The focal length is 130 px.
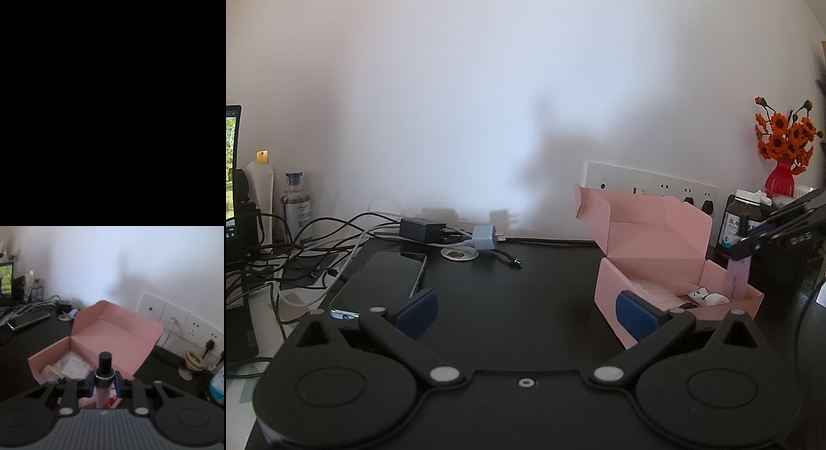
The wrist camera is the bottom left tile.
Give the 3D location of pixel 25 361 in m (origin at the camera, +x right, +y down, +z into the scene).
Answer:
(-0.217, 0.057, 0.263)

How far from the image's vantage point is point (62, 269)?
52.4cm

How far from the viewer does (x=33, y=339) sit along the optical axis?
336 mm

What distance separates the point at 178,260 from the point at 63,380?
0.47 meters

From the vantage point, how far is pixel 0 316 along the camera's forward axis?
0.41 metres

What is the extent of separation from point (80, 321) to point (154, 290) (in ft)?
0.91

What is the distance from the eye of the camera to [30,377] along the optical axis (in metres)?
0.23

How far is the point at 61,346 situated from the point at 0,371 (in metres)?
0.18

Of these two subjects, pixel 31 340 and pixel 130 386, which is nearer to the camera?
pixel 130 386

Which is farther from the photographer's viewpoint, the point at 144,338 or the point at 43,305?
the point at 43,305

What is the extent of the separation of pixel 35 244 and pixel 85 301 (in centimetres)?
54.3

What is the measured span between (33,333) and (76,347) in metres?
0.19

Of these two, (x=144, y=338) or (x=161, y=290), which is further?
(x=161, y=290)

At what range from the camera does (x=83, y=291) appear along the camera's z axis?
0.53 metres

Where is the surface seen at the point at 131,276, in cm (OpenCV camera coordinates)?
(7.0, -21.7, 41.6)

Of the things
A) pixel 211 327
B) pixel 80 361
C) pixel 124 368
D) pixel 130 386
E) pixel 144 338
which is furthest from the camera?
pixel 211 327

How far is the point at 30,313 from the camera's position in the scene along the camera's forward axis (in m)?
0.43

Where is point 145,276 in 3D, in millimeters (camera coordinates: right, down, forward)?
(118, -212, 394)

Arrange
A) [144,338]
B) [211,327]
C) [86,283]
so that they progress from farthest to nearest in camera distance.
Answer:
[86,283] → [211,327] → [144,338]

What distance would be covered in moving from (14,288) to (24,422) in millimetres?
771

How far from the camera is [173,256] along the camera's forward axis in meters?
0.32

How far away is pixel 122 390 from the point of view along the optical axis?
9.2 centimetres

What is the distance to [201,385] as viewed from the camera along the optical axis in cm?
32.2
